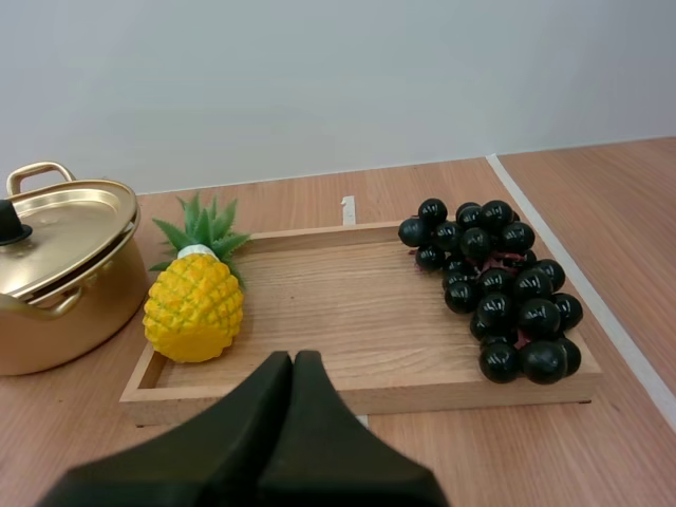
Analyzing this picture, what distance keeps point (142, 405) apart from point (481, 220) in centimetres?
23.6

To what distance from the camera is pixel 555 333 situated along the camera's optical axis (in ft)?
0.675

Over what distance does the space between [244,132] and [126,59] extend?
0.429ft

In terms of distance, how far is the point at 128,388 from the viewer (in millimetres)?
235

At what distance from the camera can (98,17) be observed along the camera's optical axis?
1.244 feet

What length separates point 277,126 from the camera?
445 millimetres

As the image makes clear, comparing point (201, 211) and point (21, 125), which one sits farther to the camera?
point (21, 125)

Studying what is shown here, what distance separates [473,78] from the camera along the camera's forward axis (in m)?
0.416

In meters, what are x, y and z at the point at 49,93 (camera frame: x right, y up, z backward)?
(-0.303, 0.171, -0.421)

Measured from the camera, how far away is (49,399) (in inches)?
10.45

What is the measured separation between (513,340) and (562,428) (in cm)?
5.0

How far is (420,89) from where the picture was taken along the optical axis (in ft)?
1.386

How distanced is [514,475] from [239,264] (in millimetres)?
246

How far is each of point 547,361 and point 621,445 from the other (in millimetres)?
68

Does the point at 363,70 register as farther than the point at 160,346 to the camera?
Yes

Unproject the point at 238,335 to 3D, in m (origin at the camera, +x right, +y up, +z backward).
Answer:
(-0.070, -0.053, -0.279)

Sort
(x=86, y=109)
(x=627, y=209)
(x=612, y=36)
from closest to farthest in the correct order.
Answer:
(x=627, y=209) → (x=612, y=36) → (x=86, y=109)

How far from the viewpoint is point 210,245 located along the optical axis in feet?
0.945

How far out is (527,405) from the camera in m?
0.223

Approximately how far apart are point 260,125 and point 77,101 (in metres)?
0.192

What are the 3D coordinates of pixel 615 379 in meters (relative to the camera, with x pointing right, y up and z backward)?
(0.155, -0.069, -0.229)

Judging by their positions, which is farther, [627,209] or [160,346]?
[627,209]

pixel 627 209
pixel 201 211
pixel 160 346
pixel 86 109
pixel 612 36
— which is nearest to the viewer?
pixel 160 346
